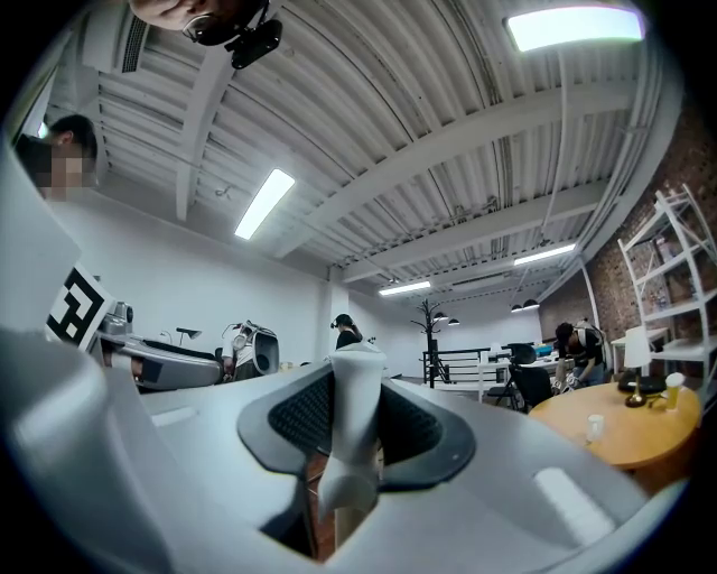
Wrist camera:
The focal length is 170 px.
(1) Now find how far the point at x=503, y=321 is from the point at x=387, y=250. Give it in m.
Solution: around 4.00 metres
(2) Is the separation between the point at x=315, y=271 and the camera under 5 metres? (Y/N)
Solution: Y
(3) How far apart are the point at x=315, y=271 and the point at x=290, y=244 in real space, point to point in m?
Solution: around 1.09 metres
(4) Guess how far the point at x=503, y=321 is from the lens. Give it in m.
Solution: around 3.89 metres
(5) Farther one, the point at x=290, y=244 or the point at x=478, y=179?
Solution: the point at x=290, y=244
